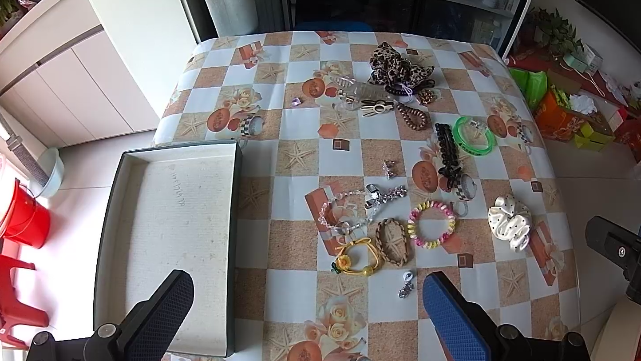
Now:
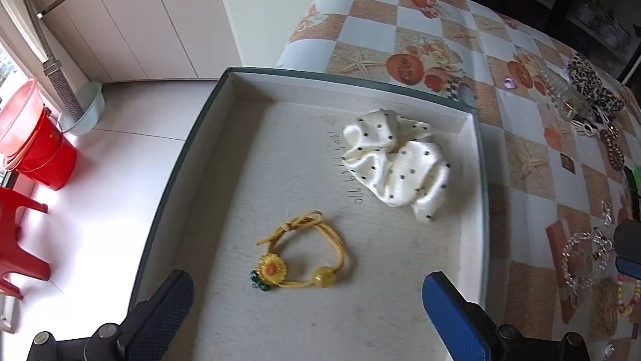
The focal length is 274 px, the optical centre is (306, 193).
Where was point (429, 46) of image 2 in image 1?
[239, 95]
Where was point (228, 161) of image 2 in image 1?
[131, 199]
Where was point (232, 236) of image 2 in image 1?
[135, 232]
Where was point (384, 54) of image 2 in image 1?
[207, 113]
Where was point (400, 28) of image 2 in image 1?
[223, 87]
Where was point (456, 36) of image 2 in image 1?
[265, 77]
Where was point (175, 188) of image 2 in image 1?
[108, 215]
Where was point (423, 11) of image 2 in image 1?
[246, 63]
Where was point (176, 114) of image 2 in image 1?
hidden
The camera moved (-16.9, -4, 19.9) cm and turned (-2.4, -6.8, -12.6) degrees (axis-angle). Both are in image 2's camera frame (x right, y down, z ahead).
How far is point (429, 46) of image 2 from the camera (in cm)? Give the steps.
Same point in image 1: (239, 95)
Lens distortion: too large to triangulate
Depth by eye ≈ 27.0 cm
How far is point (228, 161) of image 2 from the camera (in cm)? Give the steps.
Same point in image 1: (131, 199)
Lens distortion: too large to triangulate
Depth by eye ≈ 20.8 cm
